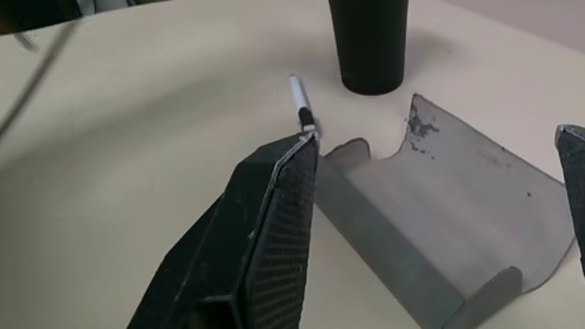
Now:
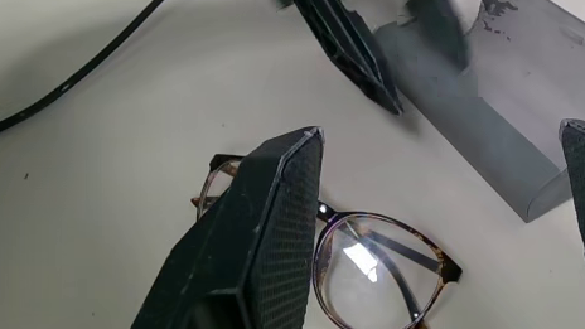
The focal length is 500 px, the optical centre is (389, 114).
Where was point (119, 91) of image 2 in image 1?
[61, 238]
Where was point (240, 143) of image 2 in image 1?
hidden
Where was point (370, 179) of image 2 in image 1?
hidden
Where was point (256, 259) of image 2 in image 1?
on the gripper
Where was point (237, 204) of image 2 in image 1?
on the gripper
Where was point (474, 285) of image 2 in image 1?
out of view
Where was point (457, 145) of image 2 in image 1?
[378, 273]
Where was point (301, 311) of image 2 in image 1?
on the gripper
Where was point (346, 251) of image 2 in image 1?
out of view
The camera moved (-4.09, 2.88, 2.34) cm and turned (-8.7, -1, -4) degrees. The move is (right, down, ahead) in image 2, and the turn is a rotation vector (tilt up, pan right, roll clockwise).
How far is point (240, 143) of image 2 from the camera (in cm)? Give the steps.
In image 1: hidden, so can't triangulate
Depth: about 25.8 cm
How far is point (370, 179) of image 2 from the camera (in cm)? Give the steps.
In image 1: hidden, so can't triangulate
Depth: about 24.4 cm
